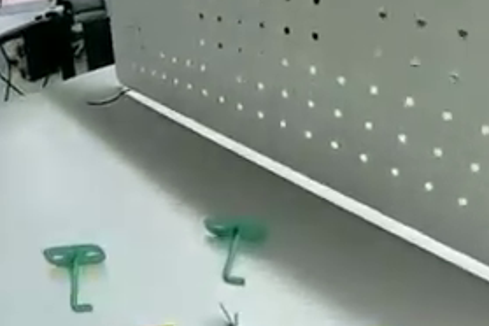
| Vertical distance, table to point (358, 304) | 0.000m |
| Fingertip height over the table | 0.068m |
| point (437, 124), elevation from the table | 0.092m |
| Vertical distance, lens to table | 0.182m |
